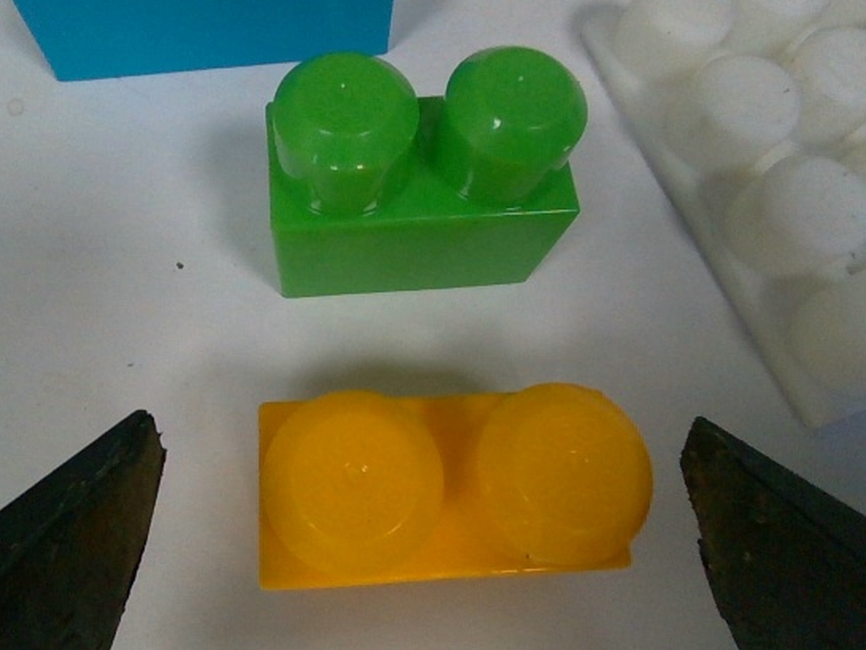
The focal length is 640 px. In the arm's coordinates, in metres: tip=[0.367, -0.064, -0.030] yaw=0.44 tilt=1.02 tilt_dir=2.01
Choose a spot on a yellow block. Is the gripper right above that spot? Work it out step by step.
Yellow block: at (453, 483)
Spot straight below the gripper: (420, 434)
Error right in the picture ≈ 0.006 m
Error up in the picture ≈ -0.006 m
Picture right, in the arm's axes = (cos(yaw), sin(yaw)) = (cos(0.44), sin(0.44)) = (0.905, 0.426)
Picture up, in the arm's axes = (-sin(yaw), cos(yaw)) = (-0.426, 0.905)
Move = error right * picture right + error up * picture up = 0.006 * (0.905, 0.426) + (-0.006) * (-0.426, 0.905) = (0.008, -0.003) m
Goal = tip + move = (0.367, -0.064) + (0.008, -0.003) = (0.375, -0.067) m
Length of the move = sqrt(0.008^2 + (-0.003)^2) = 0.009 m
Lined up (within 0.02 m)? 0.009 < 0.02, so yes
